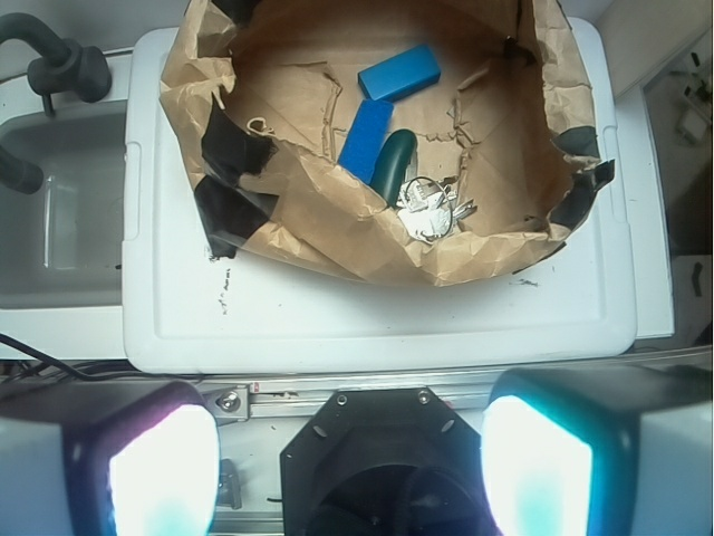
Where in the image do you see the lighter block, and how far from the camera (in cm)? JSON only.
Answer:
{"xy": [401, 73], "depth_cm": 29.1}

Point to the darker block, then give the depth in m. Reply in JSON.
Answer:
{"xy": [366, 139], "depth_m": 0.281}

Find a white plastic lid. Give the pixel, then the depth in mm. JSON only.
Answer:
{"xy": [368, 318], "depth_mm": 283}

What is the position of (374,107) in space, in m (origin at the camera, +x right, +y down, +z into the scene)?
(0.028, -0.130, 0.286)

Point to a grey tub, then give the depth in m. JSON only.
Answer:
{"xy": [56, 225], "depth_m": 0.312}

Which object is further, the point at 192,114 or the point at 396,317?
the point at 396,317

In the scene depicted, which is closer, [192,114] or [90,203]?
[192,114]

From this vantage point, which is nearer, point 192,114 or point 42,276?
point 192,114

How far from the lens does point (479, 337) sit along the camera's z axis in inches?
11.13

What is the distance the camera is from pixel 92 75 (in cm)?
29.2

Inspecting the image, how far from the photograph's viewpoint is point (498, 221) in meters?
0.285

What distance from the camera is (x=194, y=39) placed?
199mm

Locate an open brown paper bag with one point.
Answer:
(289, 211)

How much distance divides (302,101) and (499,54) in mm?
169

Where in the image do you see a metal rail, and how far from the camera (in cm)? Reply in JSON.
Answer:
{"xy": [447, 384], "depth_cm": 28.3}

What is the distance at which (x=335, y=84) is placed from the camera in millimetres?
300

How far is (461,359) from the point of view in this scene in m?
0.282

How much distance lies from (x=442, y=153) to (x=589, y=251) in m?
0.145

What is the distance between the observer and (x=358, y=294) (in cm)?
28.4

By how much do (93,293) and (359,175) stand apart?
0.244 metres

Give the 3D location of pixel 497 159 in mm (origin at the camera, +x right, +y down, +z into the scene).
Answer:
(126, -91, 288)

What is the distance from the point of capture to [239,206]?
22.4cm

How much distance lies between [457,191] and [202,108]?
19.4 cm
